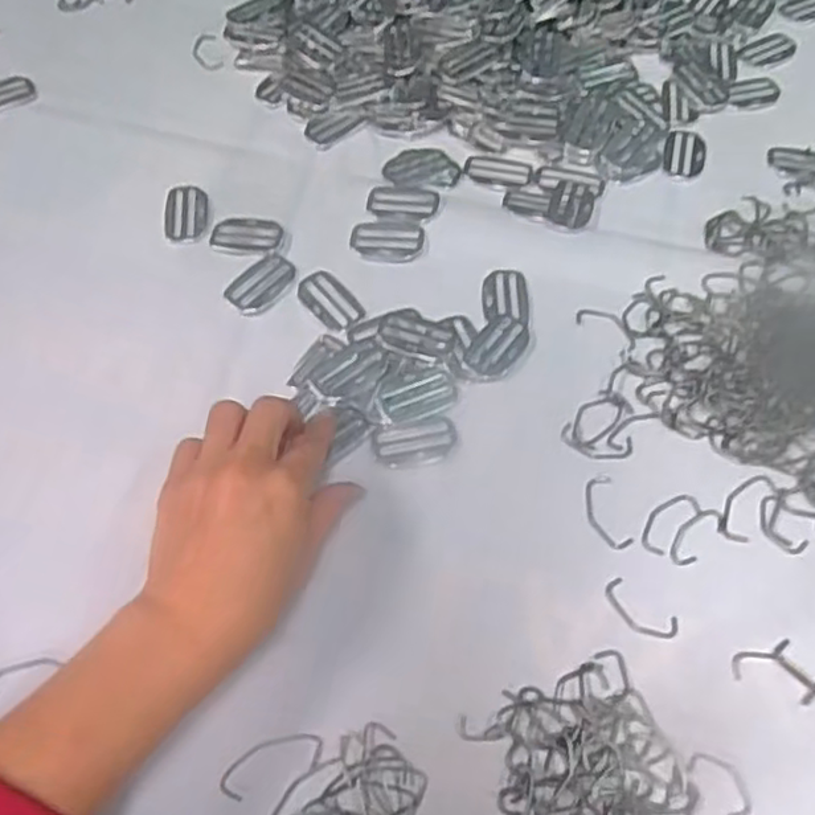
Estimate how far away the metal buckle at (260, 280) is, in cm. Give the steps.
Edge pixels: (236, 308), (286, 258)
Physical size ≈ 4.3 cm
Apparent size = √((286 − 236)² + (308 − 258)²) = 71 px
Focal length ≈ 820 px
Distance from the camera = focal length × physical size / apparent size = 820 × 4.3 / 71 = 49.7 cm
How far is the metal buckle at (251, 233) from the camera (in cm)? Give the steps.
Edge pixels: (210, 235), (284, 235)
Physical size ≈ 4.7 cm
Apparent size = 284 − 210 = 74 px
Distance from the camera = focal length × physical size / apparent size = 820 × 4.7 / 74 = 52.1 cm
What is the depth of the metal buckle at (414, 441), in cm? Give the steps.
Edge pixels: (372, 452), (457, 434)
Physical size ≈ 4.7 cm
Apparent size = √((457 − 372)² + (452 − 434)²) = 87 px
Distance from the camera = focal length × physical size / apparent size = 820 × 4.7 / 87 = 44.3 cm
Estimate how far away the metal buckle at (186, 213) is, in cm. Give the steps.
Edge pixels: (186, 185), (186, 241)
Physical size ≈ 3.6 cm
Apparent size = 241 − 185 = 56 px
Distance from the camera = focal length × physical size / apparent size = 820 × 3.6 / 56 = 52.7 cm
